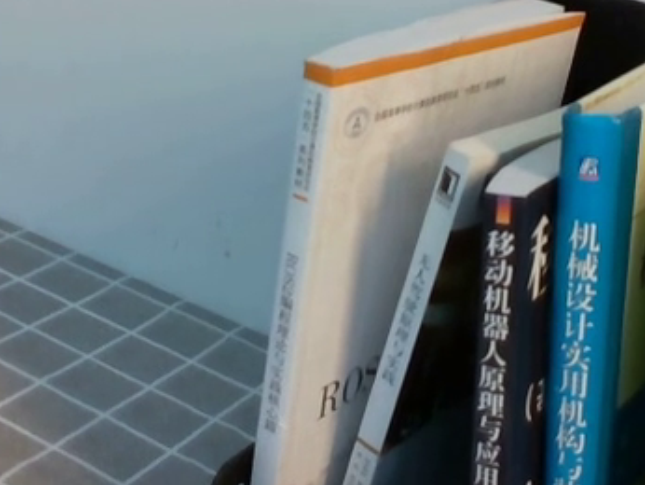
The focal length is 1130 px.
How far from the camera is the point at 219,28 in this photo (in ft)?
2.287

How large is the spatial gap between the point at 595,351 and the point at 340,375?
114 mm

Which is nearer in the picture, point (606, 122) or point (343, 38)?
point (606, 122)

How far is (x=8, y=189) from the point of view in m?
0.836

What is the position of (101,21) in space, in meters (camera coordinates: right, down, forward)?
(-0.143, -0.143, 0.740)

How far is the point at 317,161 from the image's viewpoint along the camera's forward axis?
0.399m

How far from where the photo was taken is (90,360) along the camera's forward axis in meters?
0.689

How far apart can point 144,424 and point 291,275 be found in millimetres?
256

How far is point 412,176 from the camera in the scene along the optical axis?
451mm

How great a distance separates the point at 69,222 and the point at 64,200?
1.7 cm

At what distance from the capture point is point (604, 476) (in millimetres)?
417

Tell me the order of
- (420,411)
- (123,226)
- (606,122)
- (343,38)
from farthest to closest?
(123,226) → (343,38) → (420,411) → (606,122)

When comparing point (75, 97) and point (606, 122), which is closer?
point (606, 122)

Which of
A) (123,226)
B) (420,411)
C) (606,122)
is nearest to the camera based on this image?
(606,122)

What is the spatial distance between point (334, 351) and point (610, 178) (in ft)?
0.455

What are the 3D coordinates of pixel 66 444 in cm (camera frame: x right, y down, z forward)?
(-13.8, 10.9, 61.6)

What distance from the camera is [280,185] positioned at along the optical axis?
715 mm

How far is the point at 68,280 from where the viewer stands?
768 millimetres

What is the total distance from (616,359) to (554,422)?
0.032 m

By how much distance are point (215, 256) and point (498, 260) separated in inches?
16.18

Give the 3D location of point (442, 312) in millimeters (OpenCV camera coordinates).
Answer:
(46, 27, 433)

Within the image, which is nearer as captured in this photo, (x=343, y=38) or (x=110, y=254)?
(x=343, y=38)

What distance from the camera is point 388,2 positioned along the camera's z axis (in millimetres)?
634
